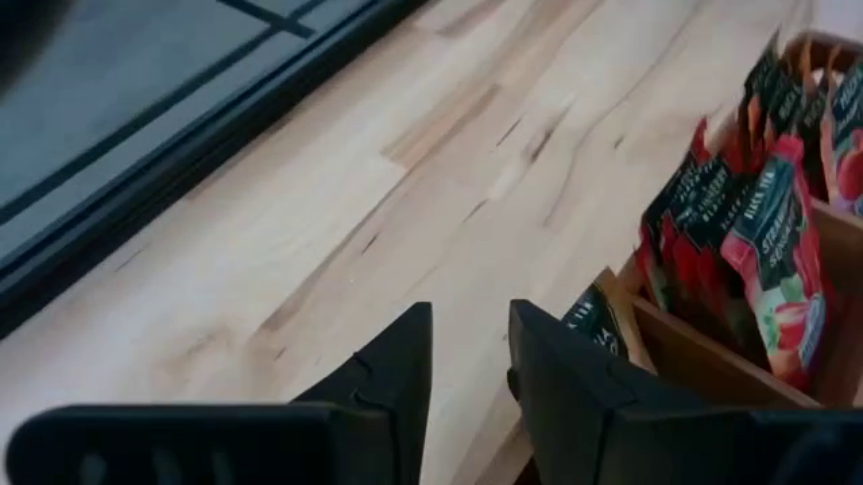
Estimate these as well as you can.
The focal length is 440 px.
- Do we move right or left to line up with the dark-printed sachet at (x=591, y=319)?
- Right.
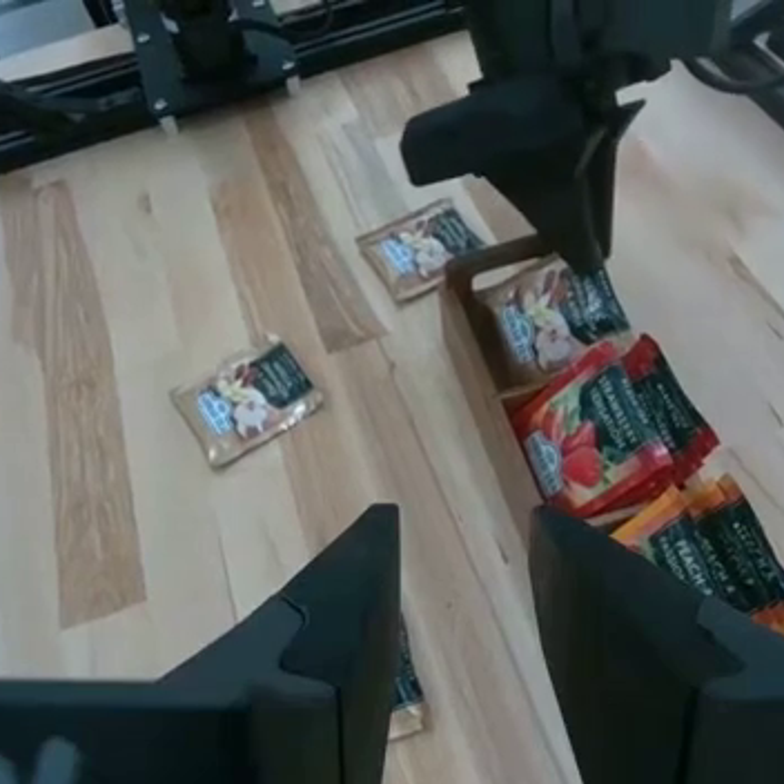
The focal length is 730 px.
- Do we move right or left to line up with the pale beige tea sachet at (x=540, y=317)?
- Right.
